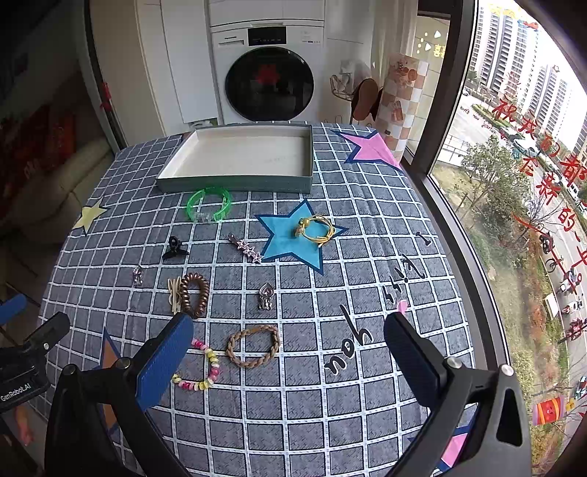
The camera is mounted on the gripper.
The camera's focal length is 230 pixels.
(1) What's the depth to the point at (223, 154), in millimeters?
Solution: Roughly 445 millimeters.
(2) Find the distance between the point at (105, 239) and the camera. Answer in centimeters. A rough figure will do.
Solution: I'd say 33 centimeters.
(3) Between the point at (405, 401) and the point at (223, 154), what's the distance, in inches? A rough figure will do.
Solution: 21 inches or so.
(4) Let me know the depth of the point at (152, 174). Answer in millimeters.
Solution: About 429 millimeters.
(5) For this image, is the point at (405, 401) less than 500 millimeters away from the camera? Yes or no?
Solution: yes
